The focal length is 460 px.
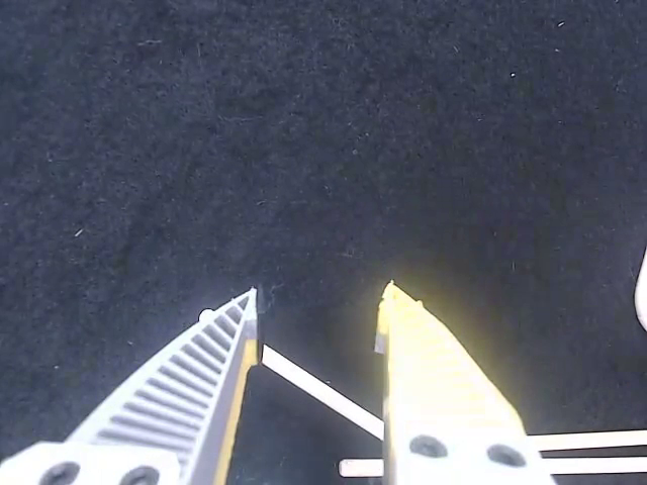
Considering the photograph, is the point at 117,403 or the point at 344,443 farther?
the point at 344,443

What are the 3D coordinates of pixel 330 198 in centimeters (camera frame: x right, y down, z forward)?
(0.7, -1.5, 17.7)

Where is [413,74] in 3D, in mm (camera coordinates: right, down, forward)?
(42, -68, 192)

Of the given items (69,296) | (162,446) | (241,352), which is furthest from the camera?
(69,296)

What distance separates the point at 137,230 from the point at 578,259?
0.593 feet

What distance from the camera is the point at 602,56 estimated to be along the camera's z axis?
0.21m

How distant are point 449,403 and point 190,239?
0.11 meters

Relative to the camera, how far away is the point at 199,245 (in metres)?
0.16

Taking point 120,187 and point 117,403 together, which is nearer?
point 117,403

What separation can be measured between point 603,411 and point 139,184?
0.683 feet

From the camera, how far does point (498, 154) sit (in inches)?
7.76

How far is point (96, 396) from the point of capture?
0.15 meters

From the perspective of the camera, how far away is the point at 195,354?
0.10 meters

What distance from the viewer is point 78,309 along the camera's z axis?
0.15m

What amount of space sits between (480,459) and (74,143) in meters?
0.15

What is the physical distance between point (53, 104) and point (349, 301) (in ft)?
0.41

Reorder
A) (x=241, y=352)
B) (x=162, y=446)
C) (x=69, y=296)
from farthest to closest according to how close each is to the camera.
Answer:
(x=69, y=296), (x=241, y=352), (x=162, y=446)

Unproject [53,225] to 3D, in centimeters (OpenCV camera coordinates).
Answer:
(-8.7, -0.4, 15.4)

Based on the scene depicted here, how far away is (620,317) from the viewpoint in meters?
0.20

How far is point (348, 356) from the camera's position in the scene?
6.78 inches

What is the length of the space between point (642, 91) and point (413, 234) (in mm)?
139

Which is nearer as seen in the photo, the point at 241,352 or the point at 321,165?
the point at 241,352

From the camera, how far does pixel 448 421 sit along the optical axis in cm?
8.3
